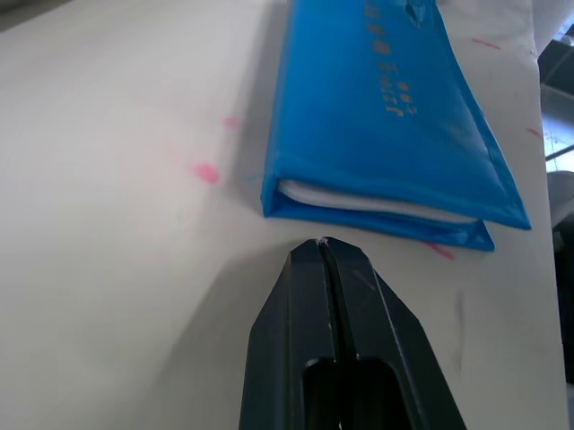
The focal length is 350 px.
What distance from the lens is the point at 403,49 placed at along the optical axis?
159mm

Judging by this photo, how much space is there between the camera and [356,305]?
2.55 inches

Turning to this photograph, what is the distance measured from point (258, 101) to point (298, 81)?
0.033 metres

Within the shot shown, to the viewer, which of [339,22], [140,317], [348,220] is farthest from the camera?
[339,22]

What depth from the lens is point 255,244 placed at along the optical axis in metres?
0.111

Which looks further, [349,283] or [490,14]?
[490,14]

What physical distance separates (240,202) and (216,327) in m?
0.043

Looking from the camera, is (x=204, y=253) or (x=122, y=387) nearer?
(x=122, y=387)

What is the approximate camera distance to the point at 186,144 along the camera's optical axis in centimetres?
13.1

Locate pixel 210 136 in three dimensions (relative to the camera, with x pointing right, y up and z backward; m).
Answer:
(-0.030, 0.030, -0.135)

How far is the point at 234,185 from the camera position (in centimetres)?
12.4

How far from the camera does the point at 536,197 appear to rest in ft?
0.504

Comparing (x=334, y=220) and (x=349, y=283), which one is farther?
(x=334, y=220)

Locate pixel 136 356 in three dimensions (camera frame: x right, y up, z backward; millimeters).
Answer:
(-37, -35, -87)

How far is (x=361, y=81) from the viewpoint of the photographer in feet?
0.435

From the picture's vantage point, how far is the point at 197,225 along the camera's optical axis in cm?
11.2

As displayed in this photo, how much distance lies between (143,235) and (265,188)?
0.039 m

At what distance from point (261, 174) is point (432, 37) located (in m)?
0.121

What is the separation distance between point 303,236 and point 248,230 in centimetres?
1.8

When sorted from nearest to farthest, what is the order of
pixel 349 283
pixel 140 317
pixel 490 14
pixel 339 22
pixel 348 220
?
pixel 349 283, pixel 140 317, pixel 348 220, pixel 339 22, pixel 490 14

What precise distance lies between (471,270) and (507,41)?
0.236 metres

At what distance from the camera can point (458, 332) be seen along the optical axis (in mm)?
106

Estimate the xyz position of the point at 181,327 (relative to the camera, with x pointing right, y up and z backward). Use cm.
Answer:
(-2.8, -3.0, -9.3)
